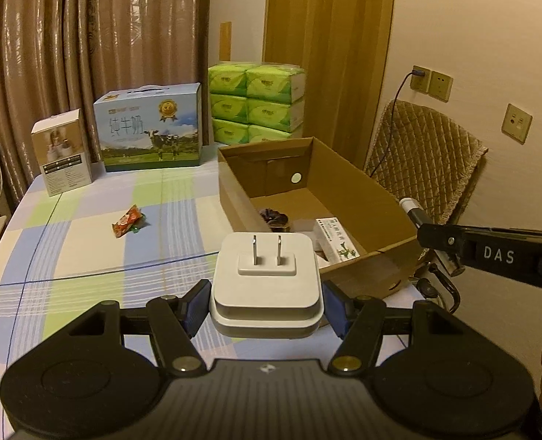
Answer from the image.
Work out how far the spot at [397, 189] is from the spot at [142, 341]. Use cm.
approx. 88.9 centimeters
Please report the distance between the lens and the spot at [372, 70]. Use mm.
approx. 869 millimeters
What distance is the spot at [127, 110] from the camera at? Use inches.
approx. 22.2 inches
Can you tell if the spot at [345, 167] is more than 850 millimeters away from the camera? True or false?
false
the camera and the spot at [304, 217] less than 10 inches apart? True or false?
false
